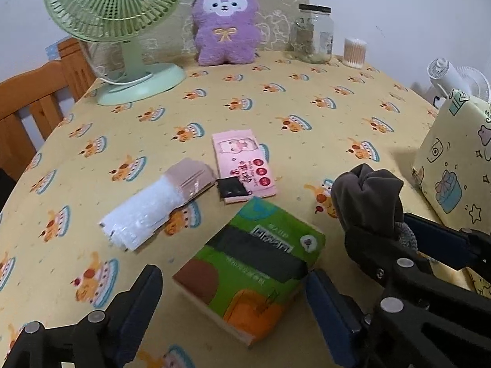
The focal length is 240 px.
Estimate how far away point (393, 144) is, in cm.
22.8
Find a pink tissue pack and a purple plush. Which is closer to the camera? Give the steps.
Pink tissue pack: pixel (244, 163), depth ≈ 19.5 cm
Purple plush: pixel (226, 22), depth ≈ 38.0 cm
Compare the depths: 19.5 < 38.0
Closer to the camera: pink tissue pack
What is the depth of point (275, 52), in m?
0.506
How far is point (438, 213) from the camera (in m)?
0.152
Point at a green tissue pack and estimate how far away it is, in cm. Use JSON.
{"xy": [253, 265], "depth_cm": 11.8}
